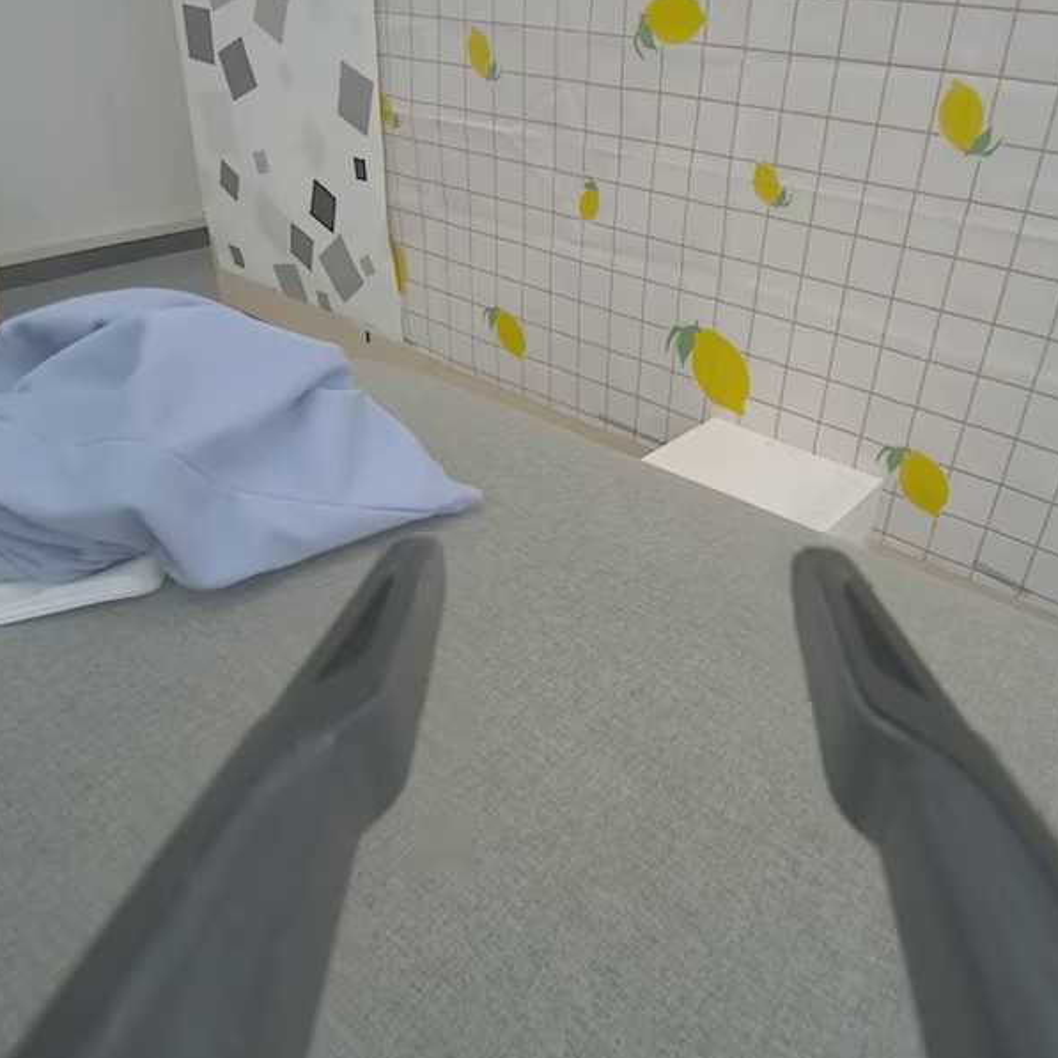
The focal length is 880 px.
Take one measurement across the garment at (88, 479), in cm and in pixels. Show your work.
Real span ≈ 13.6 cm
Edges: (58, 301), (109, 602)
Span in the image = √((109 − 58)² + (602 − 301)²) = 305 px
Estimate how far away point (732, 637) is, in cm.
35.8
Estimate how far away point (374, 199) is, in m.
1.295
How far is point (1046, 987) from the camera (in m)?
0.058
